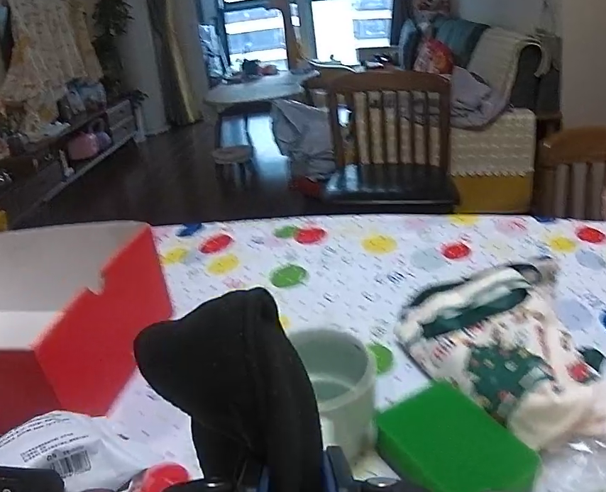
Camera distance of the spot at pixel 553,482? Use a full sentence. The distance from the camera to the spot at pixel 553,482 is 306mm.
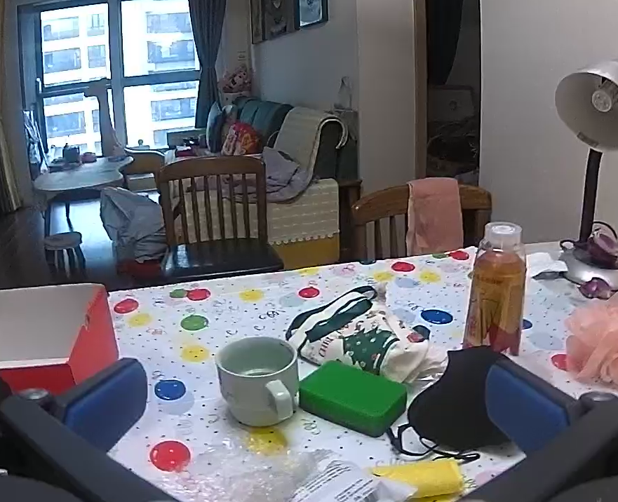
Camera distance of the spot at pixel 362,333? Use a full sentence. The distance from the camera to the spot at pixel 362,333 is 627mm.
